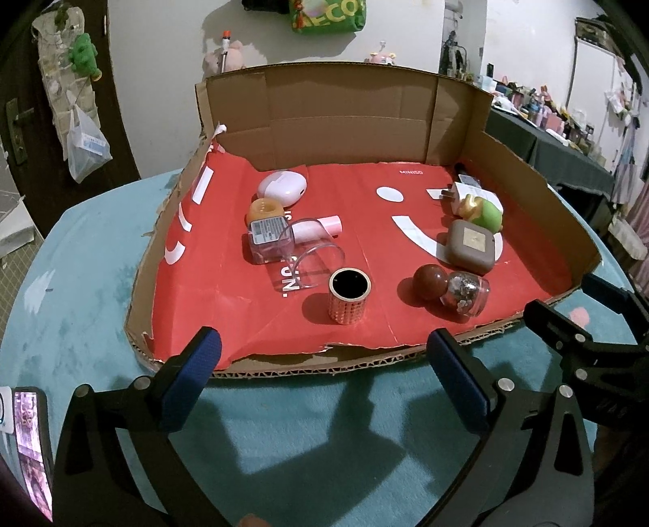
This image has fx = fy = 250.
<question>What gripper opening do I need for the pink-white case near (281, 188)? Give it in metres. Just the number.</question>
<answer>0.04</answer>
<question>What's the range from the camera to the cardboard tray? Give it in metres. Just the number.</question>
<answer>0.11</answer>
<question>Which has the larger distance to the camera, the taupe square case near (470, 245) or the pink-white case near (281, 188)?</question>
<answer>pink-white case</answer>
<question>how far is it the taupe square case near (470, 245) to the cardboard tray near (357, 365)
Give it in metres. Just the number.</question>
<answer>0.15</answer>
<question>Depth reading at the green toy? Give it in metres. Just the number.</question>
<answer>0.20</answer>
